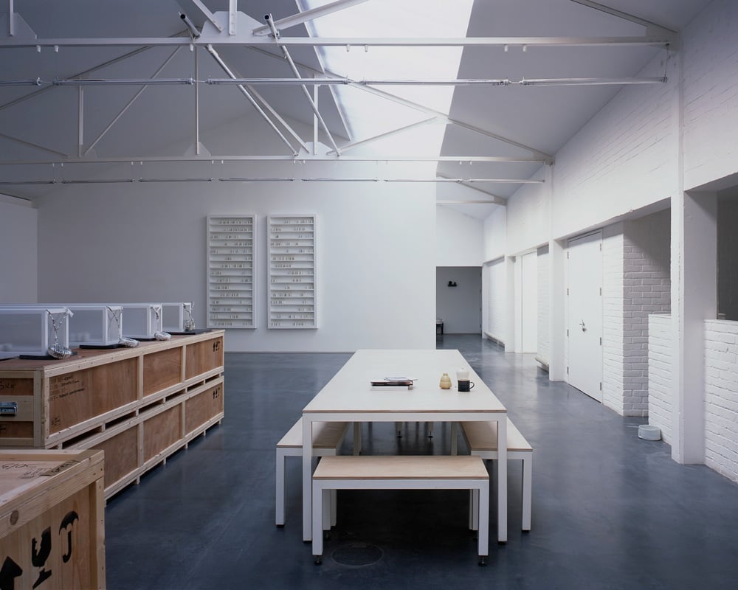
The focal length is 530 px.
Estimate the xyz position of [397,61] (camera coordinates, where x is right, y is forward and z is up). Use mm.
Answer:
(360, 6688, 2963)

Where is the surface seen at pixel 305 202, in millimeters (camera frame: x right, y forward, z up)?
(-1309, 10812, 1899)

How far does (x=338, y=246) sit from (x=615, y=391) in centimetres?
638

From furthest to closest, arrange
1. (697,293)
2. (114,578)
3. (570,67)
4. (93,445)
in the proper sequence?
(570,67)
(697,293)
(93,445)
(114,578)

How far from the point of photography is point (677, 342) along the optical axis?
409 centimetres

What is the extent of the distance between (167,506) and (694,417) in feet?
12.6

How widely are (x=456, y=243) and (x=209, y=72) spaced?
7.96 meters

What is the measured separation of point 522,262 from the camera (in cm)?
1153

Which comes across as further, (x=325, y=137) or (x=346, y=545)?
(x=325, y=137)

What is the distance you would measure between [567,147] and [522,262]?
461cm

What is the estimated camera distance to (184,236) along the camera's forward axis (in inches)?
430

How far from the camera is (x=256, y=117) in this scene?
11.1 m

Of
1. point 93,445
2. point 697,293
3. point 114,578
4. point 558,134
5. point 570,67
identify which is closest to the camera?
point 114,578

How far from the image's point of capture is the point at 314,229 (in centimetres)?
1073

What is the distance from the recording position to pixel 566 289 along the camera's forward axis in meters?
7.54

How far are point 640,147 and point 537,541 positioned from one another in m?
3.68

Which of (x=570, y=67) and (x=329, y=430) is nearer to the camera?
(x=329, y=430)

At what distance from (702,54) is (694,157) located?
72cm

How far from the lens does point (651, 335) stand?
4.90 meters

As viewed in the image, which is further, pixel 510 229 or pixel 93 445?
pixel 510 229

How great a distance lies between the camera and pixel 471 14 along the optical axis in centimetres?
456

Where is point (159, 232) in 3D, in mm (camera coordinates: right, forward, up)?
(-4362, 10953, 1295)

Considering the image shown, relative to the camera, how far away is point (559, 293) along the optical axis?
25.1 feet
